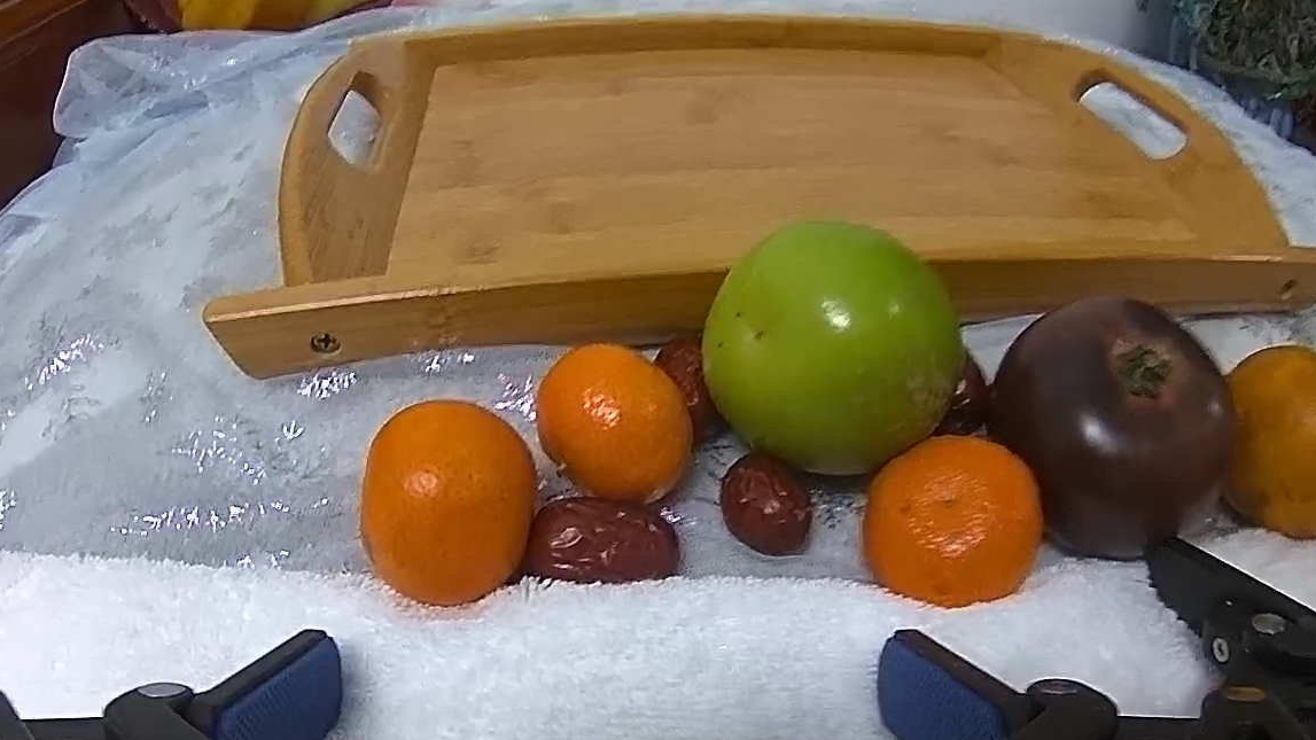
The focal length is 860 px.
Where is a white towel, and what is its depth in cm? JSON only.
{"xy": [162, 625], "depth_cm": 16.2}
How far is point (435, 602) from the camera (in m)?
0.17
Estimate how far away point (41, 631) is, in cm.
15.7
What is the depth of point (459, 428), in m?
0.17
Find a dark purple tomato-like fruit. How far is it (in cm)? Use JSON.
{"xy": [1115, 425], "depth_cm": 16.6}
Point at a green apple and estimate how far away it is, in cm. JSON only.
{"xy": [828, 344], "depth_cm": 17.2}
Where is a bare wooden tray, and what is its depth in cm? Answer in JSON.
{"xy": [737, 166], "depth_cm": 30.0}
